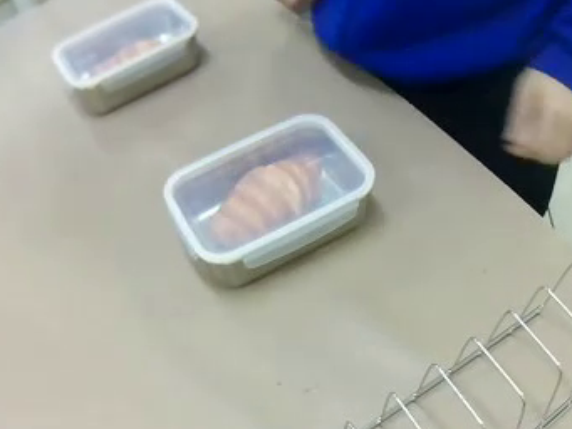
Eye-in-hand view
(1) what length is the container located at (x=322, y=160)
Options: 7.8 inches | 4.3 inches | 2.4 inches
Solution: 7.8 inches
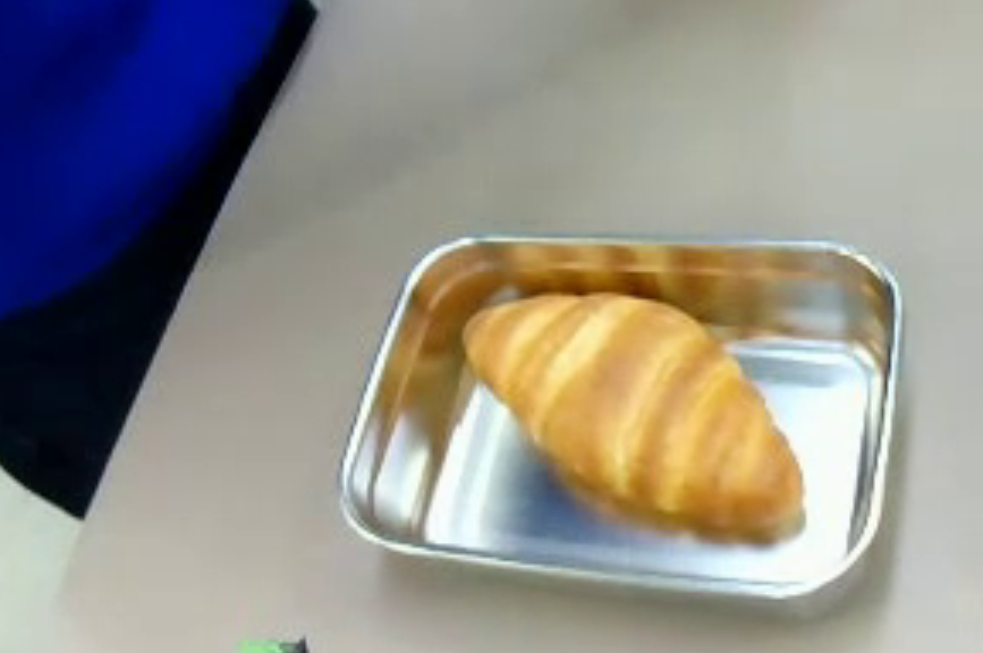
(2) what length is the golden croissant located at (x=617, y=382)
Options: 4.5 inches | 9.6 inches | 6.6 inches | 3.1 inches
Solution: 4.5 inches
